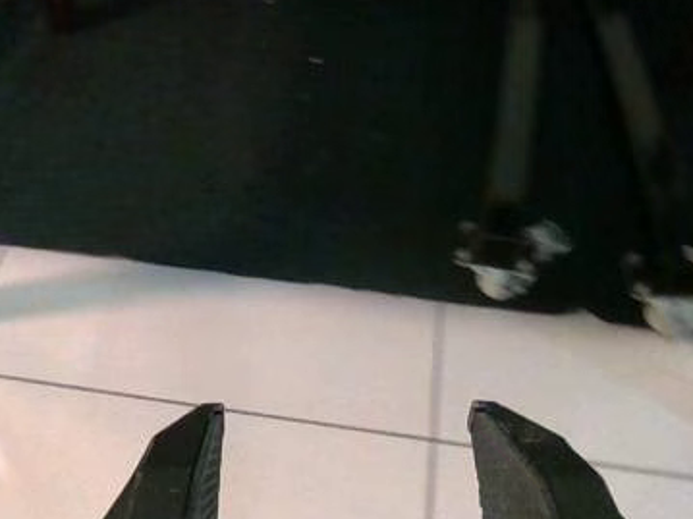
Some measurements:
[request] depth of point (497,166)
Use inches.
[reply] 35.0 inches
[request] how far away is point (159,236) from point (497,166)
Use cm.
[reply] 39.2 centimetres
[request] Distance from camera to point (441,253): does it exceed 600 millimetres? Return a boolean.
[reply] true
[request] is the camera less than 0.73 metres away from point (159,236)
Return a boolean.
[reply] false
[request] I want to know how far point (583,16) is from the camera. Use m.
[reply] 1.161 metres
